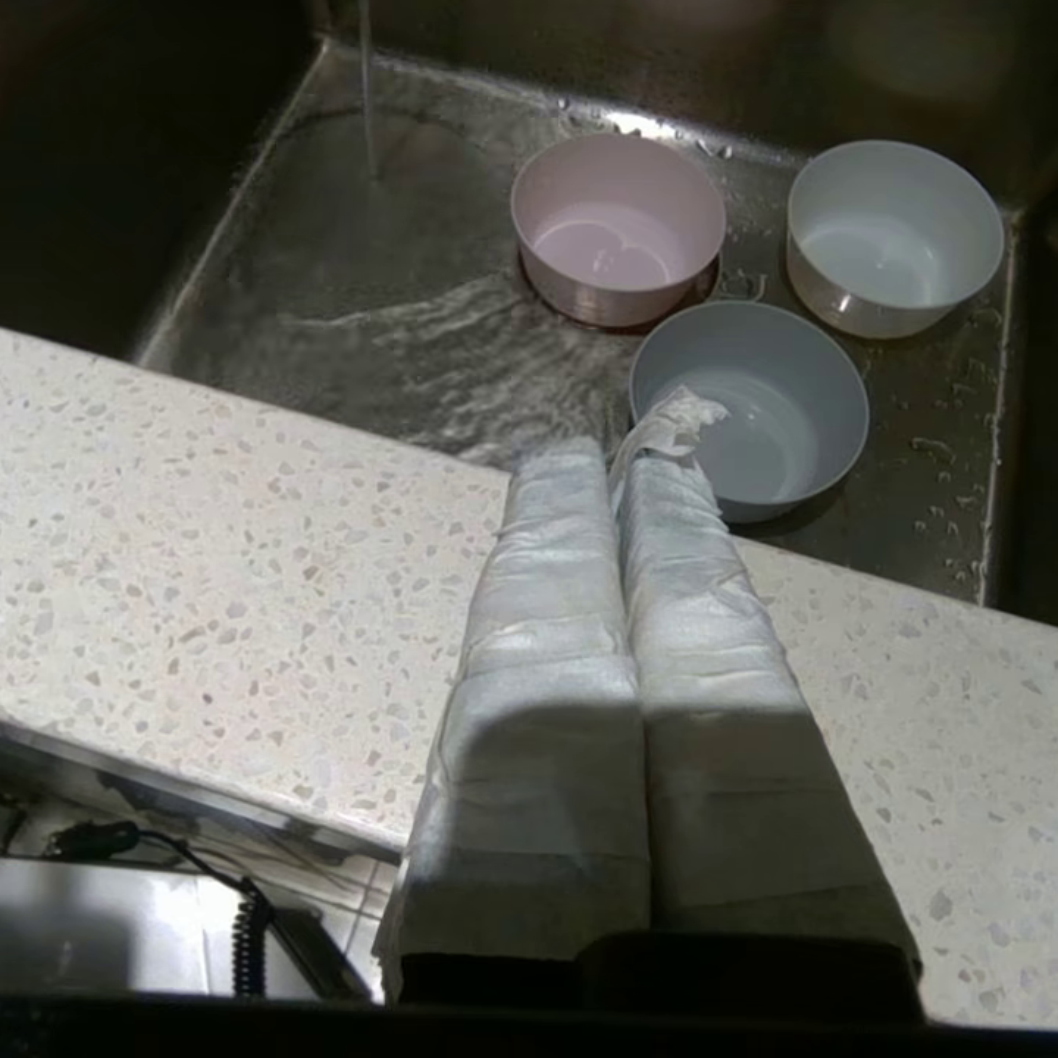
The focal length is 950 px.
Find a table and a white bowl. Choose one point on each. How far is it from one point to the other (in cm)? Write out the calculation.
Table: at (12, 484), depth ~ 24.3 cm
White bowl: at (892, 234), depth ~ 56.8 cm
Difference across the image ~ 39.2 cm
Depth difference = 56.8 - 24.3 = 32.5 cm
Straight-line distance = sqrt(difference across the image**2 + depth difference**2) = sqrt(39.2**2 + 32.5**2) = 50.9 cm
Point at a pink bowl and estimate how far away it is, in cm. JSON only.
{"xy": [617, 228], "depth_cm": 57.5}
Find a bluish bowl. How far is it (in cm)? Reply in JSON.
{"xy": [750, 394], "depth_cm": 51.7}
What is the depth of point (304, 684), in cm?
22.4
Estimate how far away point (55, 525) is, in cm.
23.9
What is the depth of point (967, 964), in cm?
20.3
